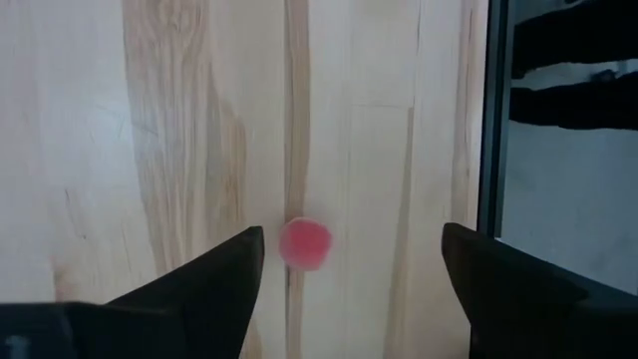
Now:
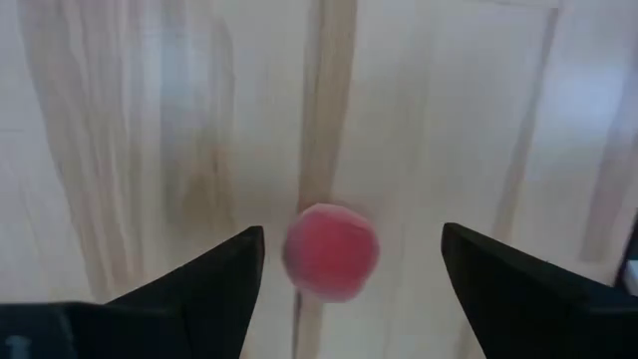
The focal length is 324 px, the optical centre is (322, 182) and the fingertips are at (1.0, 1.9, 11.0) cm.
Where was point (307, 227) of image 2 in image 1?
[292, 228]
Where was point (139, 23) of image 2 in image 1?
[195, 123]
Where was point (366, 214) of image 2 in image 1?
[324, 222]
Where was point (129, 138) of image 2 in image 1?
[187, 187]
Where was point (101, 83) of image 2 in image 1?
[173, 157]
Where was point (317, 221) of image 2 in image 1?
[297, 224]
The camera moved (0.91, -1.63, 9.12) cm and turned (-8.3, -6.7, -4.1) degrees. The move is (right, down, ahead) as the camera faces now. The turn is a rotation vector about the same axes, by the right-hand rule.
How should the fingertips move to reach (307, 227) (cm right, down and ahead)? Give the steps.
In image 1: (292, 228)
Lens distortion: small
With the camera's turn undone = (292, 228) rotated by (8.3, 6.7, 4.1) degrees = (329, 180)
Shift in y = 180 - 227 = -47 px
Pixels from centre = 180 - 182 = -2 px
Depth = (focal length * move down - pixels from centre * move ahead) / shift = (324 * (-1.63) - (-2) * 9.12) / (-47) = (-528.12 - (-18.24)) / (-47) = -509.88 / (-47) = 10.8 cm
Right of the camera = (x - centre x) * depth / focal length = (307 - 322) * 10.8 / 324 = -0.5 cm
Down from the camera = (y - centre y) * depth / focal length = (227 - 182) * 10.8 / 324 = 1.5 cm
Offset = (right, down, depth) - fingertips = (-0.5, 1.5, 10.8) - (1.0, 1.9, 11.0) = (-1.5, -0.4, -0.2) cm
Between the fingers? yes
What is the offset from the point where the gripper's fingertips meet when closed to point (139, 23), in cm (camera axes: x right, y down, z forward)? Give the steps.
In image 1: (195, 123)
Lens distortion: small
With the camera's turn undone = (195, 123) rotated by (8.3, 6.7, 4.1) degrees = (239, 68)
Shift in x = 239 - 139 = 100 px
Pixels from centre = 239 - 322 = -83 px
Depth = (focal length * move right - pixels from centre * move ahead) / shift = (324 * 0.91 - (-83) * 9.12) / 100 = (294.84 - (-756.96)) / 100 = 1051.8 / 100 = 10.5 cm
Right of the camera = (x - centre x) * depth / focal length = (139 - 322) * 10.5 / 324 = -5.9 cm
Down from the camera = (y - centre y) * depth / focal length = (23 - 182) * 10.5 / 324 = -5.2 cm
Offset = (right, down, depth) - fingertips = (-5.9, -5.2, 10.5) - (1.0, 1.9, 11.0) = (-6.9, -7.1, -0.5) cm
Between the fingers? no
